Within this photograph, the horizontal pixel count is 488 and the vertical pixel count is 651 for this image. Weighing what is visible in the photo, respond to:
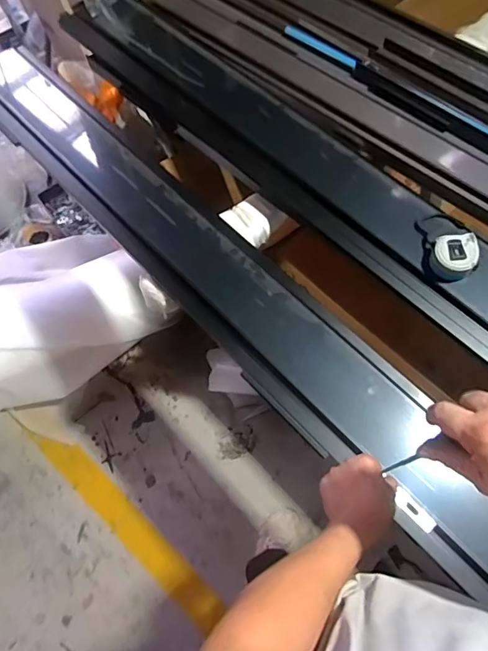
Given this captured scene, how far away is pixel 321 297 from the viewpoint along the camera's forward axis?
1.55 m

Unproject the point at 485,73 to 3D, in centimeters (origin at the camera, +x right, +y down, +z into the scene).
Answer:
(49.1, -51.1, 97.1)

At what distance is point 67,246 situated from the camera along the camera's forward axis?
1.94 m

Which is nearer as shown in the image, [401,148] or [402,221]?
[402,221]

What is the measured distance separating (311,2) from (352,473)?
107.3cm

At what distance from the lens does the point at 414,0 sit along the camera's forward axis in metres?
1.55

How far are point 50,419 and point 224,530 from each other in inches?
27.69

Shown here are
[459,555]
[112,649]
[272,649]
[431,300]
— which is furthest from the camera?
[112,649]

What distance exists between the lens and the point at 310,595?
44.9 centimetres

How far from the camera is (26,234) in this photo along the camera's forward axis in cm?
203.0

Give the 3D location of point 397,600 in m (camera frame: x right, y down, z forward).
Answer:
(0.150, 0.269, 0.469)

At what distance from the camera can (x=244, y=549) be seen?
148.5cm

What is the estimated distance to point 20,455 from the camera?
5.352ft

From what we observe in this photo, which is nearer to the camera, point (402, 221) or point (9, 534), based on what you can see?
point (402, 221)

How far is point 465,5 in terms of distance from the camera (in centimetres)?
146.9

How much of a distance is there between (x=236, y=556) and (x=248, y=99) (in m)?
1.27

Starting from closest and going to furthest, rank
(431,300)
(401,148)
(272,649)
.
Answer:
(272,649) < (431,300) < (401,148)

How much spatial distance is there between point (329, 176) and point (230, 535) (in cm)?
114.3

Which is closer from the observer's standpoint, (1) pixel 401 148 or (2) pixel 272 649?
(2) pixel 272 649

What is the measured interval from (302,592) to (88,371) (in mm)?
1318

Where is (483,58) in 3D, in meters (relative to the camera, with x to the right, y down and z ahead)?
(0.496, -0.554, 0.992)

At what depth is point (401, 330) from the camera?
1.47 m

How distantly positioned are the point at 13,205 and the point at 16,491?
3.930 feet
